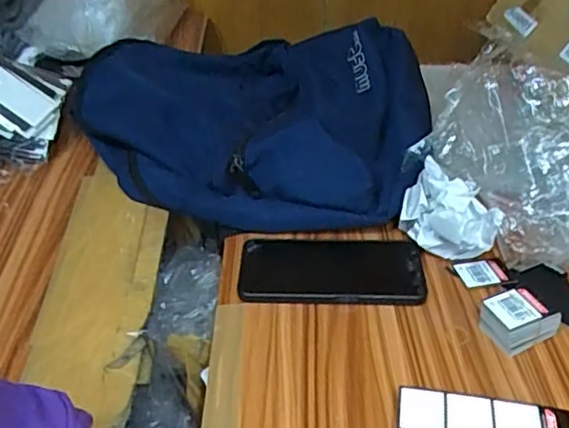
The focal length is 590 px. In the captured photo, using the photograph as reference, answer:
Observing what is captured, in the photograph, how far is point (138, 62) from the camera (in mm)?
767

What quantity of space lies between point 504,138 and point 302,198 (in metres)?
0.20

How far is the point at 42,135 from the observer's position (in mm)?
715

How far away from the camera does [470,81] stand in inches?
23.01

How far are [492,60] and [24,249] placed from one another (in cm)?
50.4

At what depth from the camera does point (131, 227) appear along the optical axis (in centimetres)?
62.7

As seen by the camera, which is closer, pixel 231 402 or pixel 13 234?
pixel 231 402

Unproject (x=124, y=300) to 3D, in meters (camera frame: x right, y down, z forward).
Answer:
(-0.146, 0.079, 0.540)

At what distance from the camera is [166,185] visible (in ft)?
2.08

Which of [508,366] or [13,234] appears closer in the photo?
[508,366]

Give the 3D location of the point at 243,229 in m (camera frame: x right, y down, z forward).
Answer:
(-0.043, 0.016, 0.616)

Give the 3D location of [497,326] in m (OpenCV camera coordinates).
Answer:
(0.174, 0.092, 0.485)

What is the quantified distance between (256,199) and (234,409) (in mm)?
231

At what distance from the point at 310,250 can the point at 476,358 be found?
0.651 ft

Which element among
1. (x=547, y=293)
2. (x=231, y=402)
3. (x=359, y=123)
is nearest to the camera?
(x=231, y=402)

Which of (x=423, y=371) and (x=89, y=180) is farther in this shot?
(x=89, y=180)

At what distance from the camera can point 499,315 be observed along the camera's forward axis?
0.49 metres

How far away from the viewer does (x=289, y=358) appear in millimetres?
491

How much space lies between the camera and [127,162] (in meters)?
0.68

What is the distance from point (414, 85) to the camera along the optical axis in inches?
27.85

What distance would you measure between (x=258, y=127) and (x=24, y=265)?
288 mm

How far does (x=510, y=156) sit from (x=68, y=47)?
0.63 m

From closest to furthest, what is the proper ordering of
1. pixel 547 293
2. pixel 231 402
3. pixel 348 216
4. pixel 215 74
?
pixel 231 402 → pixel 547 293 → pixel 348 216 → pixel 215 74
